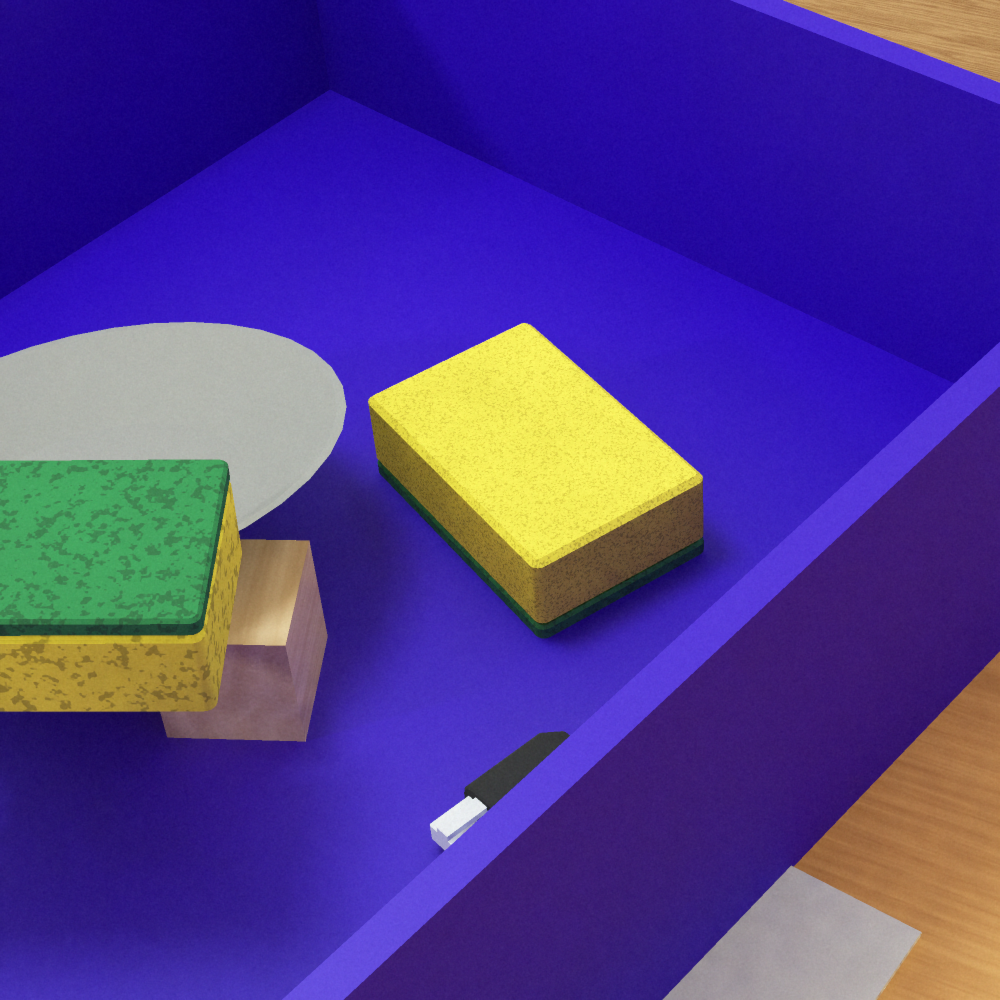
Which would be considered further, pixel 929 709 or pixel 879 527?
pixel 929 709

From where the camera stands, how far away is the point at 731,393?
0.757m

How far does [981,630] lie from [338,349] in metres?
0.265

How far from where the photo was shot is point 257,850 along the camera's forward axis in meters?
0.629

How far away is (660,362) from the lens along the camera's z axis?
772mm

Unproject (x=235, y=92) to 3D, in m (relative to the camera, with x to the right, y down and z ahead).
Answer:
(-0.106, -0.164, 0.874)

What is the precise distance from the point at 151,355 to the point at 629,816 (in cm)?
28.9

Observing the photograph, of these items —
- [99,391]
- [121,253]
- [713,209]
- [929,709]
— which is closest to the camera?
[929,709]

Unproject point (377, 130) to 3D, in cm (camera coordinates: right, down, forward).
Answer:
(-5.0, -15.1, 89.1)

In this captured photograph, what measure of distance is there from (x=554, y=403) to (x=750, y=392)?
0.085 m

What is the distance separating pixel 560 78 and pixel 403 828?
31.1 centimetres

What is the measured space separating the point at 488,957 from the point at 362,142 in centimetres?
46.7

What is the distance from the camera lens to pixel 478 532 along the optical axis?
68.4cm

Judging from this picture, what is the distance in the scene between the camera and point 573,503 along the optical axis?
26.53 inches

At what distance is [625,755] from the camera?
50.3 centimetres

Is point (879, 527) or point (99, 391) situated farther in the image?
point (99, 391)

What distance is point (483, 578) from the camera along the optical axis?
0.698 metres

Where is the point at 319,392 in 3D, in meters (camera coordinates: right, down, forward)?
(-0.057, -0.034, 0.687)

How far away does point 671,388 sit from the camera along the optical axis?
762 mm

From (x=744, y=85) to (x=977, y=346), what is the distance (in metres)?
0.119

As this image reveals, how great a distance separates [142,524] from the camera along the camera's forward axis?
0.568m

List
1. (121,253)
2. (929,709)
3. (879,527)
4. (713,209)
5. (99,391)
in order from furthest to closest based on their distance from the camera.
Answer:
(121,253)
(713,209)
(99,391)
(929,709)
(879,527)
